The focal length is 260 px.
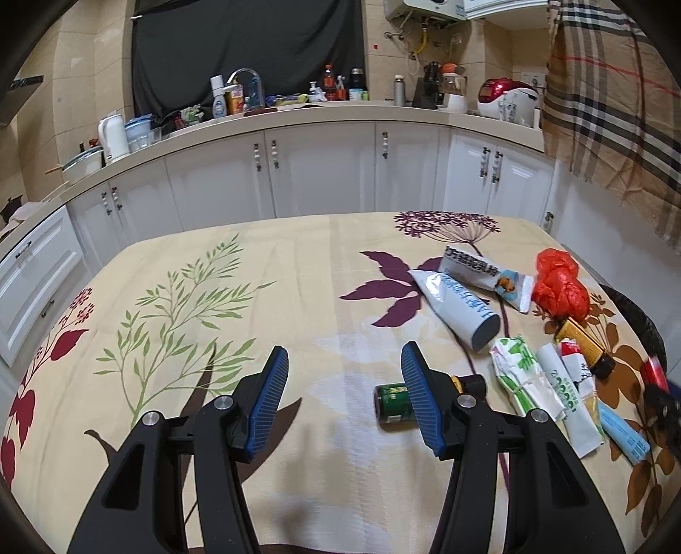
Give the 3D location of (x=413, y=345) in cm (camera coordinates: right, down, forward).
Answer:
(3.1, 2.6, 11.1)

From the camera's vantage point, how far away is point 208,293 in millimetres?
246

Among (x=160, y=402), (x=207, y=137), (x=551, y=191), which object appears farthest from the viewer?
(x=207, y=137)

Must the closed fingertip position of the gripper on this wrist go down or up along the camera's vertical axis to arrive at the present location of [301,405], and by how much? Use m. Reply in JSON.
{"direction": "down", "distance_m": 0.041}

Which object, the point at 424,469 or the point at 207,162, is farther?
the point at 207,162

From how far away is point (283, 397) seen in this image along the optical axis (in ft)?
0.517

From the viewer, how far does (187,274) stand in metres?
0.278

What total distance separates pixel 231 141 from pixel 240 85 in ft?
2.167

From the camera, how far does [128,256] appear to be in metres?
0.338

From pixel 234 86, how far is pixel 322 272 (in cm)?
125.3

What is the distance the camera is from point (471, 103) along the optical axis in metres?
1.001

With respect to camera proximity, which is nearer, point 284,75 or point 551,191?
point 551,191

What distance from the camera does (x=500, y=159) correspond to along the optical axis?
704 mm

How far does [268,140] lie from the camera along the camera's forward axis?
0.858 m

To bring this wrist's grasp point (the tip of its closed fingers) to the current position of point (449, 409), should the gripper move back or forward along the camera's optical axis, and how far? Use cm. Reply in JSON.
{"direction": "back", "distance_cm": 5.6}

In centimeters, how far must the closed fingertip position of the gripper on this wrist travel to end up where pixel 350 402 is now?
4.6

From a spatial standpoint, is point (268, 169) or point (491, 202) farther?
point (268, 169)

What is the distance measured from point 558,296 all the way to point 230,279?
330 millimetres

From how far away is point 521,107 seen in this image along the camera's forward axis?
2.125 ft

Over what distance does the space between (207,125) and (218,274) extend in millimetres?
1357

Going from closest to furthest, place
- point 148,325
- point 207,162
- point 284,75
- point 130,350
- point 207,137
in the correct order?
point 130,350, point 148,325, point 207,137, point 207,162, point 284,75

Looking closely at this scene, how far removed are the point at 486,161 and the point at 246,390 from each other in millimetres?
1009

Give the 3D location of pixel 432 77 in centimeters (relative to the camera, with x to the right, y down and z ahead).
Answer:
(48.1, -113.7, 102.6)

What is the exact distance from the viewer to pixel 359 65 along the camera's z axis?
114.2cm

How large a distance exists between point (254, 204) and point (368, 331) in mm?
967

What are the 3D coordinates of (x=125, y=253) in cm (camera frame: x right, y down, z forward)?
(-40.1, -6.1, 35.2)

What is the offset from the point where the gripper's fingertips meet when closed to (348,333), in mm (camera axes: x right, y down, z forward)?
(4, 2, 71)
